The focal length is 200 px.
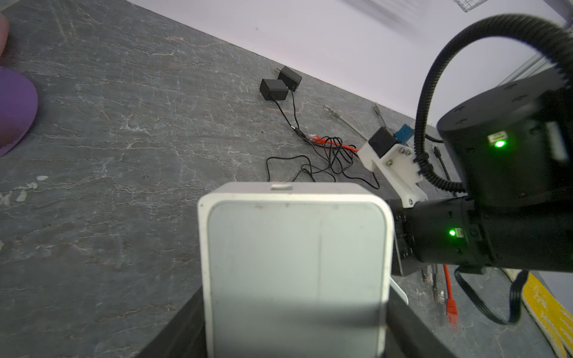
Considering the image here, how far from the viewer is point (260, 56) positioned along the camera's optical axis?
515 mm

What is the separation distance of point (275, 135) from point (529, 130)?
0.31 meters

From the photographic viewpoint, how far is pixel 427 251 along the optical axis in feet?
0.60

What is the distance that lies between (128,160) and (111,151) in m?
0.02

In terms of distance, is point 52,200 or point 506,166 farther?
point 52,200

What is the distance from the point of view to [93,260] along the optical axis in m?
0.19

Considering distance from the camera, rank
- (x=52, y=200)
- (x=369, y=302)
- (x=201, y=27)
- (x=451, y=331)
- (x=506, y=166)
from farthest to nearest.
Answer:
1. (x=201, y=27)
2. (x=451, y=331)
3. (x=52, y=200)
4. (x=506, y=166)
5. (x=369, y=302)

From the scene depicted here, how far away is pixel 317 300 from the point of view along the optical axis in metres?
0.07

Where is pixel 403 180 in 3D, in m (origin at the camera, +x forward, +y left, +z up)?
(0.225, -0.126, -0.005)

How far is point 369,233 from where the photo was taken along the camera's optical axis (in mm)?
69

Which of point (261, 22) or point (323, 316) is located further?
point (261, 22)

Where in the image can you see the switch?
(295, 266)

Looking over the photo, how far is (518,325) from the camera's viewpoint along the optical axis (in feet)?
1.20

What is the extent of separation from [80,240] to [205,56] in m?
0.37

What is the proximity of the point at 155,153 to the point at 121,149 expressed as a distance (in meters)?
0.04

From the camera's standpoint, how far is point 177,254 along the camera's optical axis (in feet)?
0.71

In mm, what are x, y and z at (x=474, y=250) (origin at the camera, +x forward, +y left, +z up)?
(158, -145, -55)

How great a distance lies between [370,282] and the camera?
7.2cm
